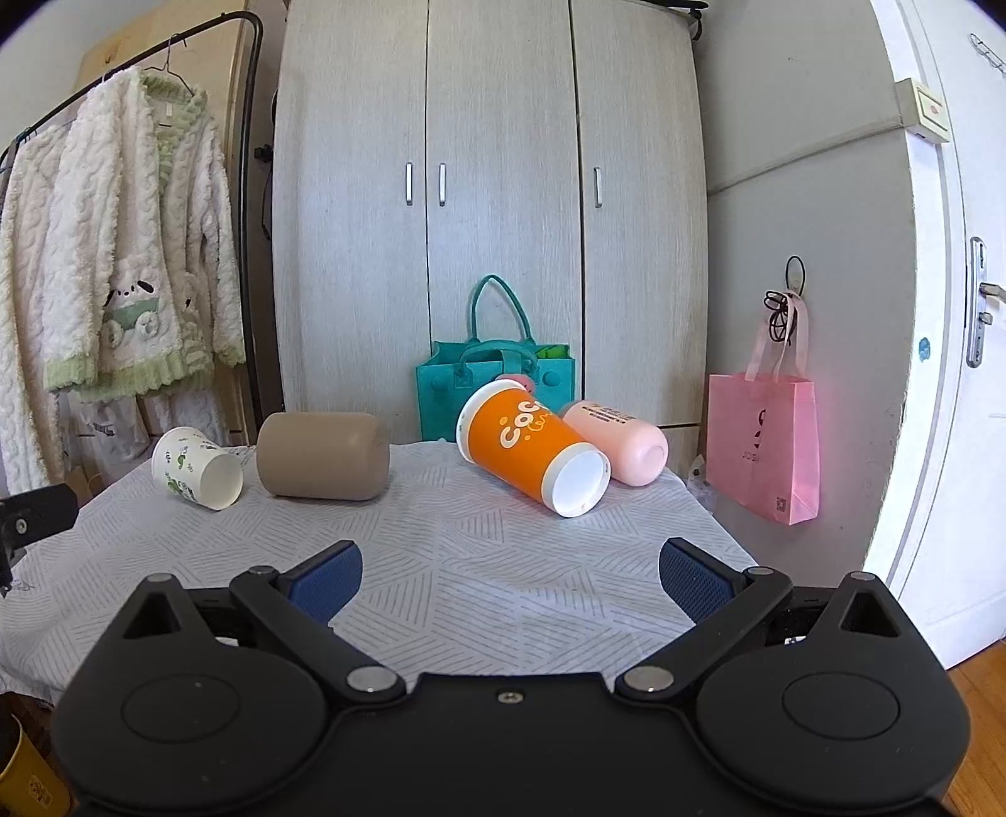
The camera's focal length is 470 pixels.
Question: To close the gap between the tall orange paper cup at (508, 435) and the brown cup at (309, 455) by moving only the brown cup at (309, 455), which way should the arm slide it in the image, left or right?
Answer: right

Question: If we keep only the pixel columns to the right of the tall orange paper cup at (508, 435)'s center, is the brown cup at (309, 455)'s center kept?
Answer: no

